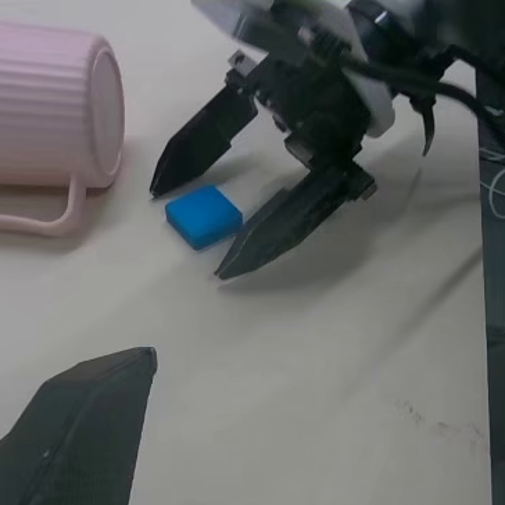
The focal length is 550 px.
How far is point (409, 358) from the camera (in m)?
0.27
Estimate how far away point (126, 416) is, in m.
0.09
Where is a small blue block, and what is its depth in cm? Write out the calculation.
Position in the image: (203, 215)
Edge pixels: (177, 230), (231, 204)
Span in pixels = √((231 − 177)² + (230 − 204)²) = 60 px
Actual span ≈ 3.3 cm
Distance = focal length × actual span / span in pixels = 550 × 3.3 / 60 = 30.2 cm
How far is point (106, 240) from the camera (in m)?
0.30
